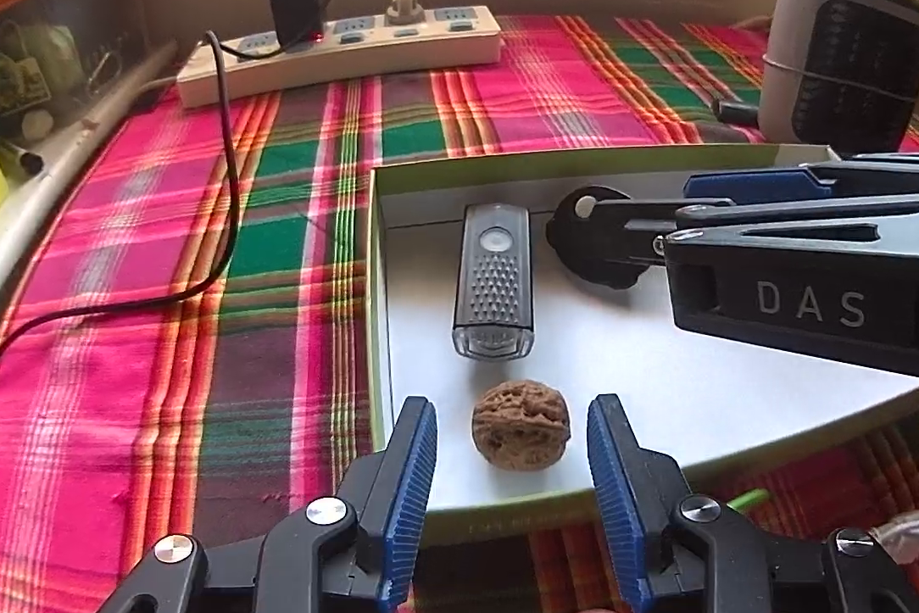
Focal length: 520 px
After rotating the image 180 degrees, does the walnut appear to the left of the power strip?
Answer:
yes
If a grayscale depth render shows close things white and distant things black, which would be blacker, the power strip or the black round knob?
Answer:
the power strip
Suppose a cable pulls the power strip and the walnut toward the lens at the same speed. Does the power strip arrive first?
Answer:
no
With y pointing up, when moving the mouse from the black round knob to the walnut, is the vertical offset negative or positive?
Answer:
negative
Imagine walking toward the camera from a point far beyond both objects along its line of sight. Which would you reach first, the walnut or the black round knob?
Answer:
the black round knob
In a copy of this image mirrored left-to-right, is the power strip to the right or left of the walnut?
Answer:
right
